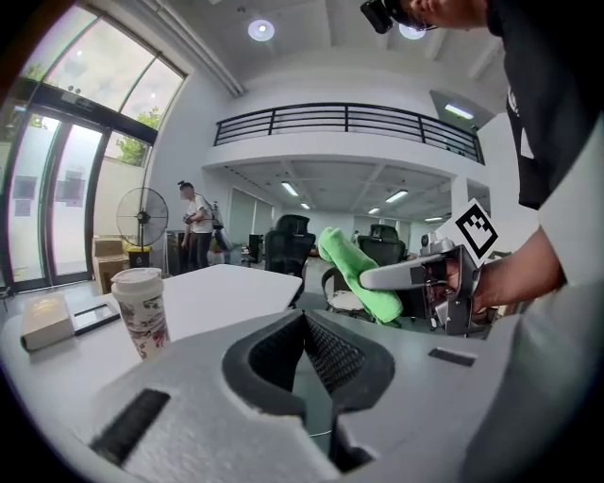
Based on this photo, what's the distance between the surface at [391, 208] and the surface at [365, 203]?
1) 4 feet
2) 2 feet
1
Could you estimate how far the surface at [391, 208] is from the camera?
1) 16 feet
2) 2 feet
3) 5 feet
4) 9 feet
1
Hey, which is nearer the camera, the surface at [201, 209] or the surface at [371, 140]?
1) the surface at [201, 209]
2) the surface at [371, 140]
1
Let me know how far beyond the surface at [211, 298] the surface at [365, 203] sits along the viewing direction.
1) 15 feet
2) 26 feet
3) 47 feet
1
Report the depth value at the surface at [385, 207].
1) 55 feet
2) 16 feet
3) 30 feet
2
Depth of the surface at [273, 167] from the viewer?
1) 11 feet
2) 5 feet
1
